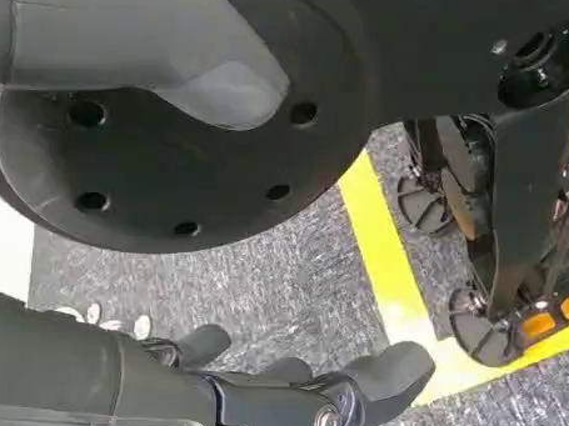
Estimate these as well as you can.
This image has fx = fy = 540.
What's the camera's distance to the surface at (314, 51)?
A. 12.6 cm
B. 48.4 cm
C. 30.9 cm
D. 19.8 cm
A

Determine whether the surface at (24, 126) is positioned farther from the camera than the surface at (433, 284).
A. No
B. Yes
A

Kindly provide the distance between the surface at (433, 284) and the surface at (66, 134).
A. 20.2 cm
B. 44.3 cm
B

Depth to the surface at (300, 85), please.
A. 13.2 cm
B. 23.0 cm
A

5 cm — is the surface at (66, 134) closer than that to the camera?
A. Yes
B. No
B

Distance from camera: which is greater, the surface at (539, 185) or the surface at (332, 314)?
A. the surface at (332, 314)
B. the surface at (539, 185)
A

